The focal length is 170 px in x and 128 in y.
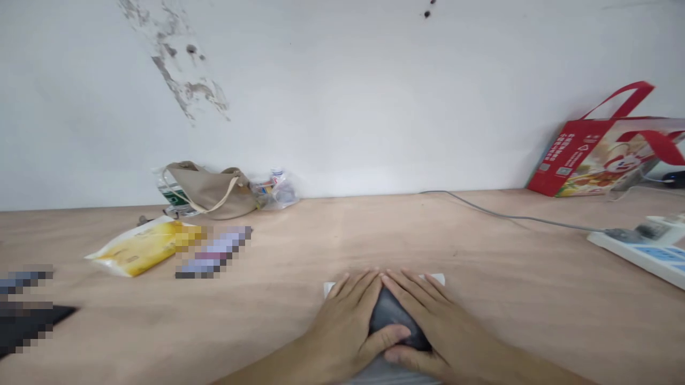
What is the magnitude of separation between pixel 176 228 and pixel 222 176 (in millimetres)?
197

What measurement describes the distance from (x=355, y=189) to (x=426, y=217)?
10.56 inches

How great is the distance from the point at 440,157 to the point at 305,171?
47.4 cm

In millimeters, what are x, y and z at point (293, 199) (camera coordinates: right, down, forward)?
(-199, 32, 593)

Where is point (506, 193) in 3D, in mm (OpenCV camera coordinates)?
(514, 5, 558)

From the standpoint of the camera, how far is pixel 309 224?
467 mm

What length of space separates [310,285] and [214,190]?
15.89 inches

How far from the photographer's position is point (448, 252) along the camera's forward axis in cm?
33.8

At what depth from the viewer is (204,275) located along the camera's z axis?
330 millimetres

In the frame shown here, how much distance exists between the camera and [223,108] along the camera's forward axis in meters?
0.489

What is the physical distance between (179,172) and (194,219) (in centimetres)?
22.6

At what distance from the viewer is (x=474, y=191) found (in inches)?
23.28

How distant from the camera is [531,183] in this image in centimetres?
57.4

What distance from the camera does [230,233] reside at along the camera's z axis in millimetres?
426

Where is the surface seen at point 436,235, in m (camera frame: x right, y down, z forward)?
(0.198, 0.133, 0.390)

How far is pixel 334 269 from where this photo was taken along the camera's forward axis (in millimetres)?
317

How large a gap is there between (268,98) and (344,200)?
0.490 meters

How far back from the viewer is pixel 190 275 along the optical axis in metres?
0.331
